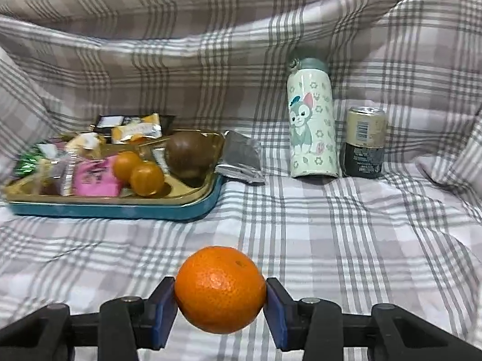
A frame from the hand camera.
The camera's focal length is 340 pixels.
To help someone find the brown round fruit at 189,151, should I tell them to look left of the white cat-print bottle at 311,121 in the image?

yes

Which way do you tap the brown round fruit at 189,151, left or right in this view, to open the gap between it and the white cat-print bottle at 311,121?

left

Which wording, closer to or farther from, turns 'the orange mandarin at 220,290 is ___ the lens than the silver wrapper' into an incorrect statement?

farther from

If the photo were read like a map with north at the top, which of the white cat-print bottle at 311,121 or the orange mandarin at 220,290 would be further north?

the white cat-print bottle

